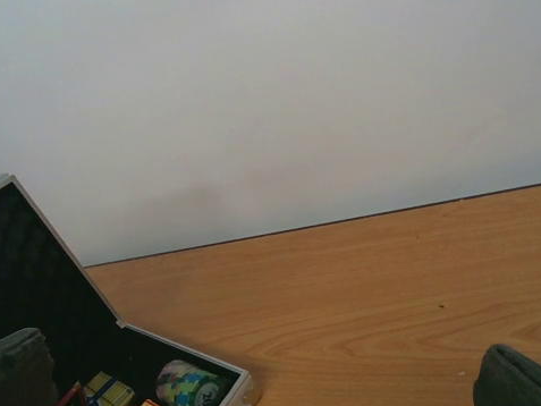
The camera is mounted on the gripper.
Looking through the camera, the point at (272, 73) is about 19.7in away.
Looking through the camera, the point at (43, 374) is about 3.8in away.
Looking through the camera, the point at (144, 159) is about 24.6in away.
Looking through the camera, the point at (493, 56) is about 17.0in away.
